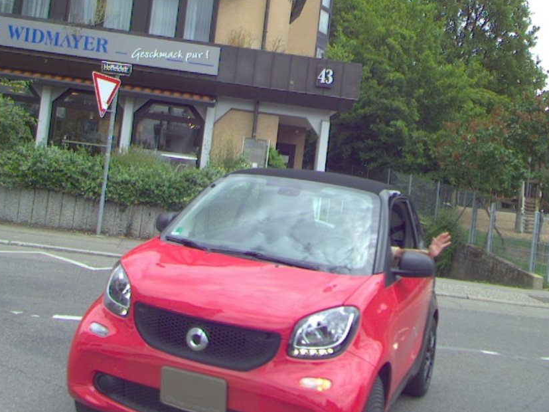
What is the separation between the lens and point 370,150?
26.1 m

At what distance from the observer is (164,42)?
15.6m

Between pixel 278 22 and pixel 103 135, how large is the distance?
35.9 ft

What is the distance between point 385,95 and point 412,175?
390 centimetres

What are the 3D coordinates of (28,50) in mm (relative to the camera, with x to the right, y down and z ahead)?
(-5802, -3537, 15474)

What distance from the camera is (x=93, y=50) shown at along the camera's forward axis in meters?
15.5

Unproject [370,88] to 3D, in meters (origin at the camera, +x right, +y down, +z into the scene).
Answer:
(4.39, -5.18, 29.60)

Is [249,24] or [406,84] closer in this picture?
[249,24]

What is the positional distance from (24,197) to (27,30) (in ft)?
16.3

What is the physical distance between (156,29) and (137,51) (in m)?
1.37

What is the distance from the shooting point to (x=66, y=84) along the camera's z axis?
15.7 m

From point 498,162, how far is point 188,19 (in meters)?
8.55

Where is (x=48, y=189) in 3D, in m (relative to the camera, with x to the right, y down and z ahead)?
(-4.21, -0.32, 12.35)

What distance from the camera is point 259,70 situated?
15960mm

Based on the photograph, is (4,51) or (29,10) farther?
(29,10)

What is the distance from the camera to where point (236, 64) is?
624 inches

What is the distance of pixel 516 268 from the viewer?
14.2 m

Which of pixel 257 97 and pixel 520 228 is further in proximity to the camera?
pixel 520 228

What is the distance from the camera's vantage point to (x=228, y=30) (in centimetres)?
1651

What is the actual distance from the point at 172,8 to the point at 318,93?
4377mm

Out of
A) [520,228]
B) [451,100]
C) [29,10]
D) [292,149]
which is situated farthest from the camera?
[520,228]

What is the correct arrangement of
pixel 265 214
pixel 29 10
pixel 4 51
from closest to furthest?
pixel 265 214 → pixel 4 51 → pixel 29 10

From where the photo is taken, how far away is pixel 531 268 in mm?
15428
